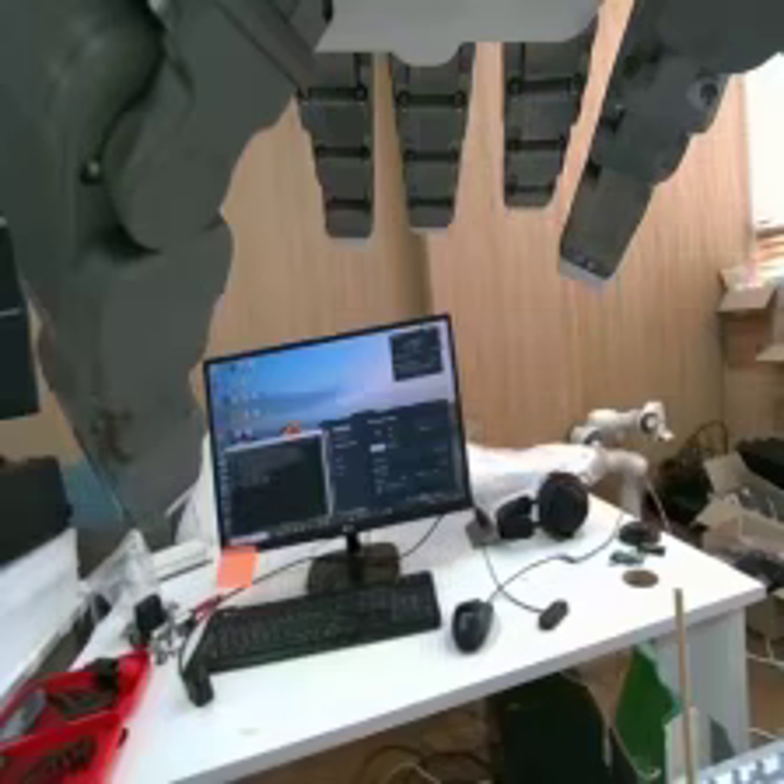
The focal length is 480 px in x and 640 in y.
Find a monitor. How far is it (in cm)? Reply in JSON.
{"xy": [351, 435], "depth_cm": 103.2}
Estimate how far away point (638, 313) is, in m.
2.904
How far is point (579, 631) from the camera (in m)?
0.752
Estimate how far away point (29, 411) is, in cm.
96.2
